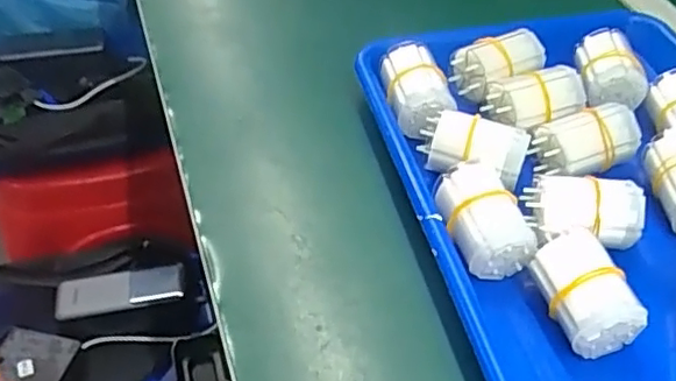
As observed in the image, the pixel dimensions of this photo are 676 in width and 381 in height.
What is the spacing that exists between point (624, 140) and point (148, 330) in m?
0.523

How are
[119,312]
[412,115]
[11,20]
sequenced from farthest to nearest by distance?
[11,20] > [119,312] > [412,115]

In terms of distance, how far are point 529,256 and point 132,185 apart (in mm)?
602

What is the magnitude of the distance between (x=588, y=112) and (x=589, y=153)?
0.087 ft

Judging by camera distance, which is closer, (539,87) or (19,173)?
(539,87)

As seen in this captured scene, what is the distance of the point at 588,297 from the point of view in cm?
31.9

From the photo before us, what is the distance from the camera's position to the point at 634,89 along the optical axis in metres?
0.450

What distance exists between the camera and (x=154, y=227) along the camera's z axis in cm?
88.6

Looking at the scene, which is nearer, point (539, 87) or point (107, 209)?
point (539, 87)

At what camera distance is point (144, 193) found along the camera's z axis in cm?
85.0

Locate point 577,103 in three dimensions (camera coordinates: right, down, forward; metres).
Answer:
(0.159, -0.057, 0.442)

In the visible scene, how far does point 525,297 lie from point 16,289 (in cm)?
57.2

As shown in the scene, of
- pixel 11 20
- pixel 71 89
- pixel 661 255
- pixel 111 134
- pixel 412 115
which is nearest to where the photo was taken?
pixel 661 255

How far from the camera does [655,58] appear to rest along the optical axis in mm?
531

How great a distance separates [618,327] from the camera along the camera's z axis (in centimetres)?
31.3

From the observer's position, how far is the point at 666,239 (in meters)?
0.396

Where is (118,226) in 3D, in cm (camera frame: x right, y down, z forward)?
(-27.4, 4.7, 88.3)

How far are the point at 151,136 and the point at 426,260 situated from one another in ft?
1.704

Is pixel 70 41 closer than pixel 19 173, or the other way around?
pixel 19 173

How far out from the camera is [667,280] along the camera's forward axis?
38.2 centimetres

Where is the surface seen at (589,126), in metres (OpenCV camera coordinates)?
(0.155, -0.039, 0.409)

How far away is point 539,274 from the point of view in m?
0.352

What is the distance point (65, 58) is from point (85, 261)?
0.979 feet
